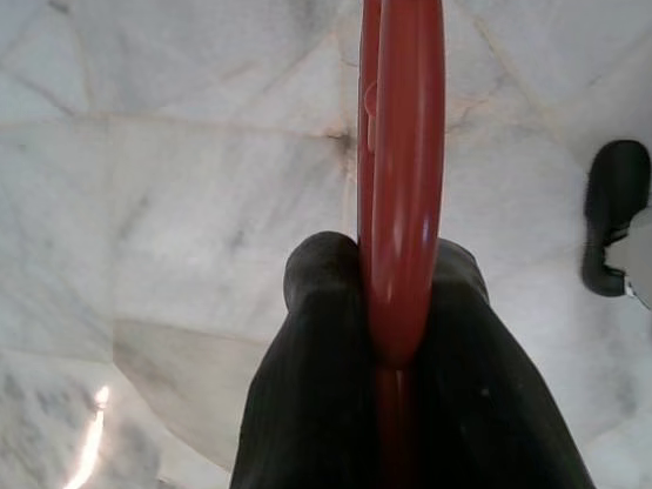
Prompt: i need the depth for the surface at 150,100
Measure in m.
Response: 0.690 metres

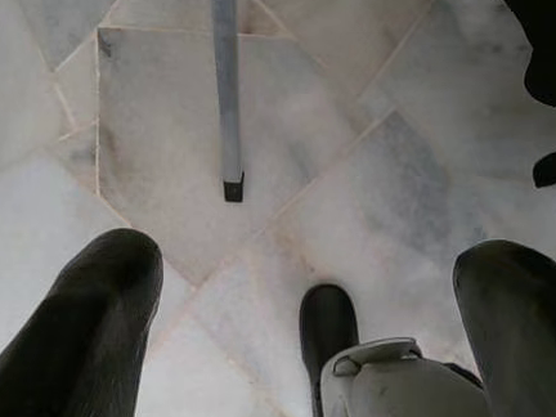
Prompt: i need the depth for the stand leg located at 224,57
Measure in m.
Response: 0.510 metres

